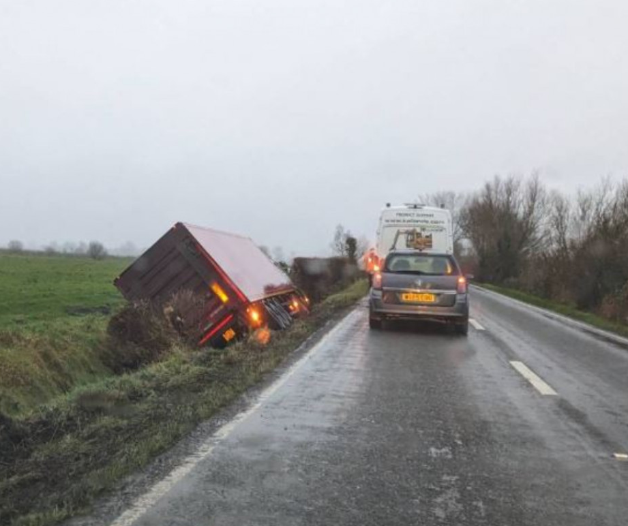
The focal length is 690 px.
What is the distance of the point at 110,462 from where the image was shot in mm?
5083

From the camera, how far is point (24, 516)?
3.96 m

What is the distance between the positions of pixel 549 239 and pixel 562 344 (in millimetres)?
35304

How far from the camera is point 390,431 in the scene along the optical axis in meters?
6.20

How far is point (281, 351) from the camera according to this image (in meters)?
11.1

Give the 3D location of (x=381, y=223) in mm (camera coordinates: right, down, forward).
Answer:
(2314, -1342, 23749)

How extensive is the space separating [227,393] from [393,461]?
279 cm

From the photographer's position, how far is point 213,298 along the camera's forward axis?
13.1 metres

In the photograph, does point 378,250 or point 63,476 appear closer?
point 63,476

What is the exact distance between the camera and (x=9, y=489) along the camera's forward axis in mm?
4581

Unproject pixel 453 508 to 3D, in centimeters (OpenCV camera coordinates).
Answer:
(86, 153, 429)

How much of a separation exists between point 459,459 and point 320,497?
1.45 meters

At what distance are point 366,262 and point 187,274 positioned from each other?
1595cm

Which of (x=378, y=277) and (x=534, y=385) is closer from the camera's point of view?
(x=534, y=385)

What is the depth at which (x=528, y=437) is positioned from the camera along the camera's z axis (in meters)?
6.13

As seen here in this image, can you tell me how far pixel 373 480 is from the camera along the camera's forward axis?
4.83m

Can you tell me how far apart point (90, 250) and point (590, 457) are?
254ft

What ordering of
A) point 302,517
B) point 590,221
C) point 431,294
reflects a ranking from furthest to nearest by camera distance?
point 590,221 > point 431,294 > point 302,517

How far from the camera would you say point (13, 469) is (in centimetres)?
512

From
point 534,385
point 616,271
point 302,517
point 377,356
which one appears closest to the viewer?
point 302,517

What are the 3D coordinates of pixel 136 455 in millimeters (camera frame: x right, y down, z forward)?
(-1342, 1459, 5202)

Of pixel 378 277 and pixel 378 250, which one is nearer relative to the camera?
pixel 378 277

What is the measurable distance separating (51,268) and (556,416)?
4252 cm
